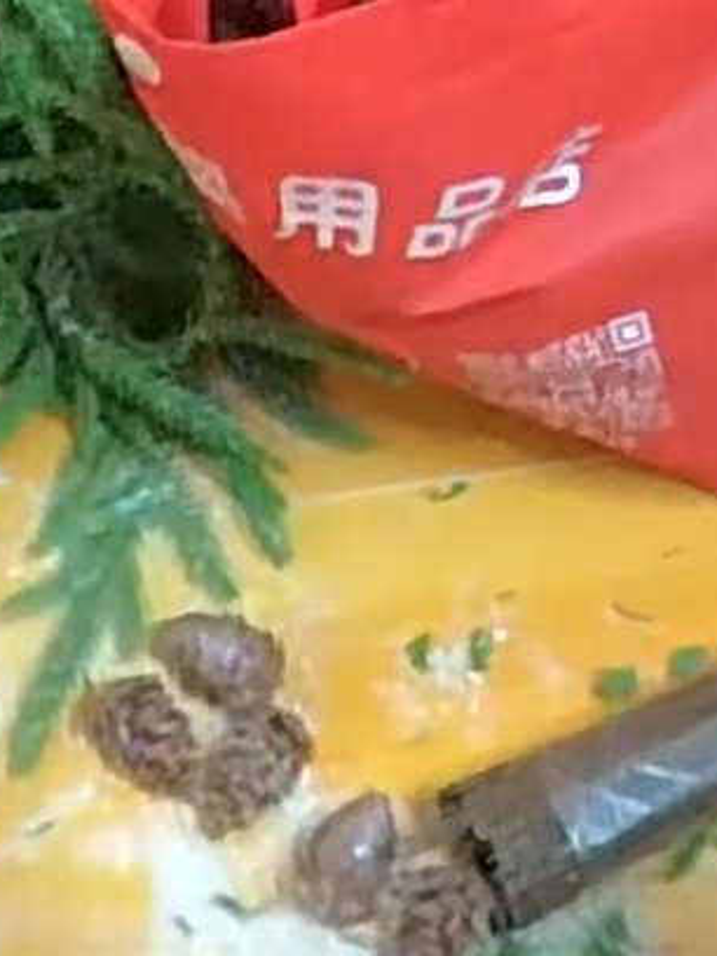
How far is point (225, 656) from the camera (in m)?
0.440
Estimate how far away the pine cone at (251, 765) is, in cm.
42.9
